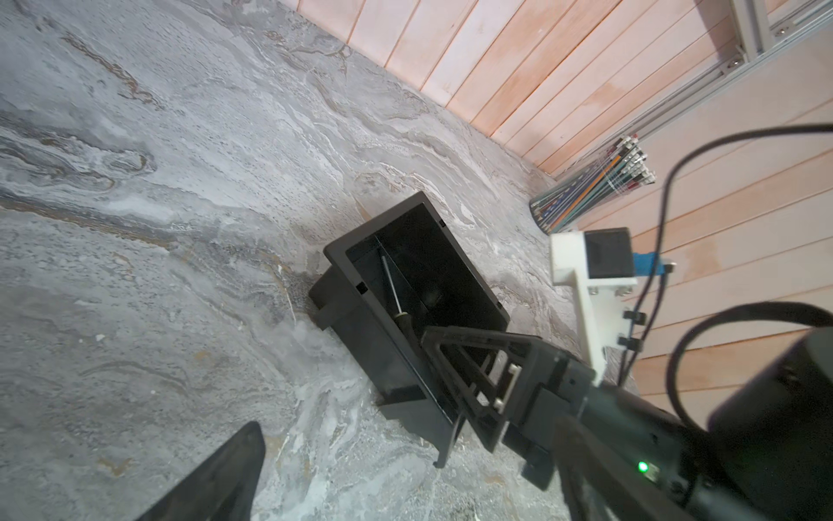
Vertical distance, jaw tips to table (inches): 6.0
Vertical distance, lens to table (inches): 9.5
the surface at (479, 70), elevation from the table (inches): 2.5
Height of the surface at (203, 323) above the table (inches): 0.0
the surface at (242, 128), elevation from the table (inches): 0.0
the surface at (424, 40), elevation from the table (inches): 1.9
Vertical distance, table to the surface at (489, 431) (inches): 4.4
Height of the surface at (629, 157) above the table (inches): 6.8
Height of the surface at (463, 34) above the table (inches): 3.5
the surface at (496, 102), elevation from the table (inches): 1.6
